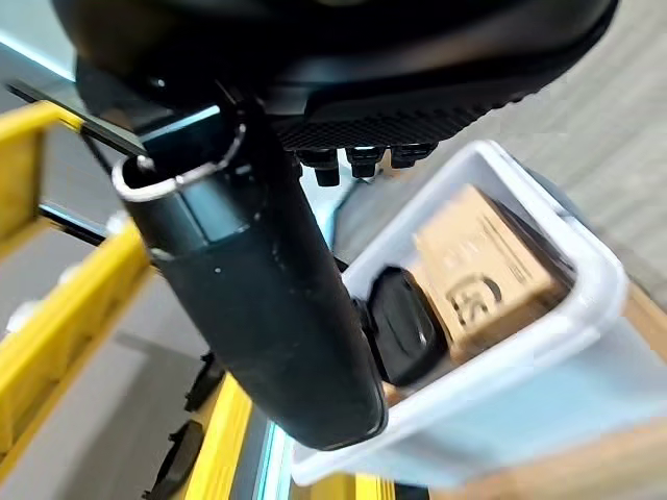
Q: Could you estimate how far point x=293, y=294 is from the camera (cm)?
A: 6.4 centimeters.
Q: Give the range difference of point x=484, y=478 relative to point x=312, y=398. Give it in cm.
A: 36.7 centimeters.
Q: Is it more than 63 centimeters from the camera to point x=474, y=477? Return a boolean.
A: False
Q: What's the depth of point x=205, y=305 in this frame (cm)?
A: 6.2 centimeters.
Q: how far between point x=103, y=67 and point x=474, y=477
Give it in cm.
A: 57.1 centimeters.
